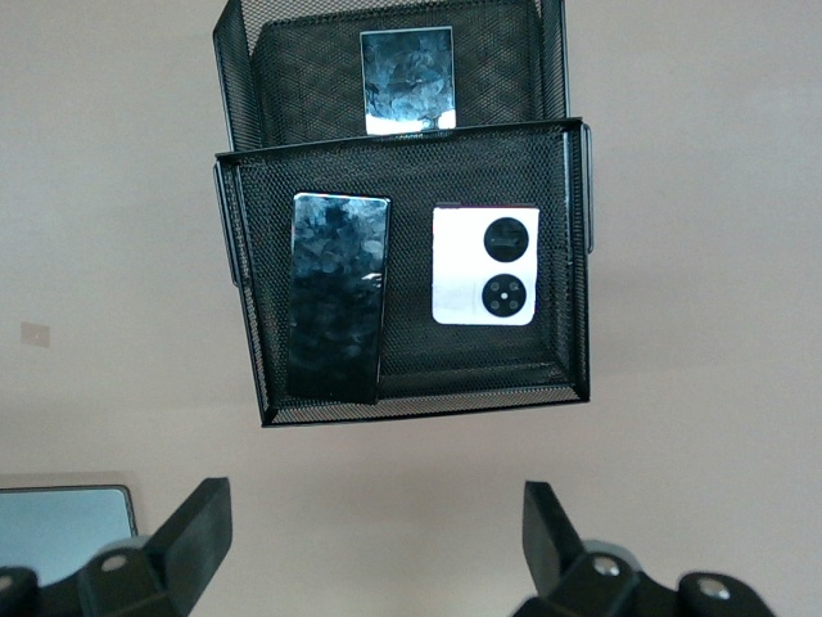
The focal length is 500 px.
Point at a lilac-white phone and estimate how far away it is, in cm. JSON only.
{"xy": [487, 265], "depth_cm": 35.5}
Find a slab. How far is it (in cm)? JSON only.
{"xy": [337, 297], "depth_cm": 37.0}
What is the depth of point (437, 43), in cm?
39.4
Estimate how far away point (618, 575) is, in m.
0.10
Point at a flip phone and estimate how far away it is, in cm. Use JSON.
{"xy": [405, 80], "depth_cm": 40.3}
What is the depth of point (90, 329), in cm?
52.0
